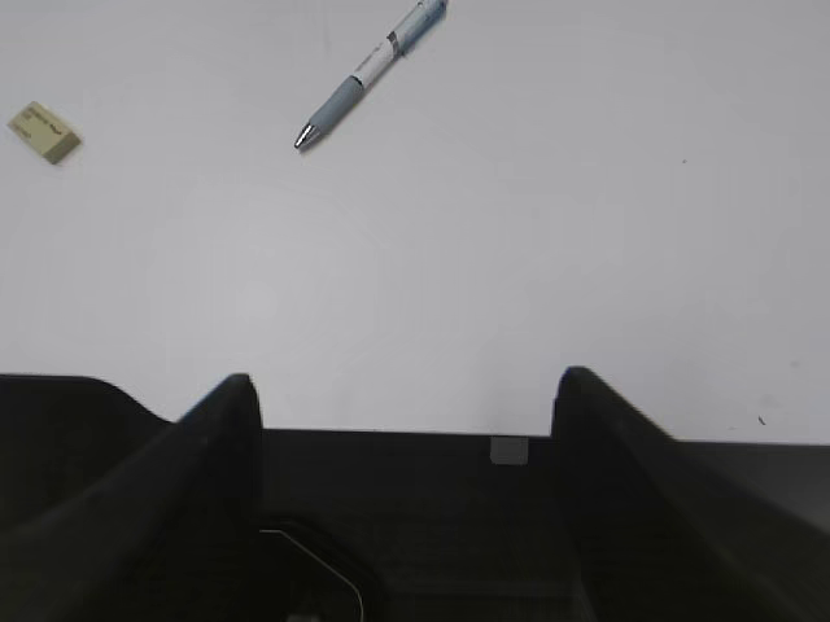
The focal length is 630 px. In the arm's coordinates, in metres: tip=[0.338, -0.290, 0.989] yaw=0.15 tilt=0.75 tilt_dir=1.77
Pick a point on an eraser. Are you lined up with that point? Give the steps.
Eraser: pixel (42, 130)
Going straight down, the gripper lands at: (426, 487)
Error right in the picture ≈ -0.208 m
Error up in the picture ≈ 0.183 m
Picture right, in the arm's axes = (cos(yaw), sin(yaw)) = (cos(0.15), sin(0.15)) = (0.989, 0.149)
Picture up, in the arm's axes = (-sin(yaw), cos(yaw)) = (-0.149, 0.989)
Move = error right × picture right + error up × picture up = -0.208 × (0.989, 0.149) + 0.183 × (-0.149, 0.989) = (-0.233, 0.150) m
Target = tip + move = (0.338, -0.290) + (-0.233, 0.150) = (0.105, -0.140) m
Length of the move = √((-0.233)² + 0.150²) = 0.277 m
Lined up (within 0.02 m)? 0.277 ≥ 0.02, so no
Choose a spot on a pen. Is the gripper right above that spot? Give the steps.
Pen: pixel (318, 123)
Going straight down, the gripper lands at: (426, 487)
Error right in the picture ≈ -0.056 m
Error up in the picture ≈ 0.187 m
Picture right, in the arm's axes = (cos(yaw), sin(yaw)) = (cos(0.15), sin(0.15)) = (0.989, 0.149)
Picture up, in the arm's axes = (-sin(yaw), cos(yaw)) = (-0.149, 0.989)
Move = error right × picture right + error up × picture up = -0.056 × (0.989, 0.149) + 0.187 × (-0.149, 0.989) = (-0.083, 0.177) m
Target = tip + move = (0.338, -0.290) + (-0.083, 0.177) = (0.255, -0.113) m
Length of the move = √((-0.083)² + 0.177²) = 0.195 m
Lined up (within 0.02 m)? 0.195 ≥ 0.02, so no
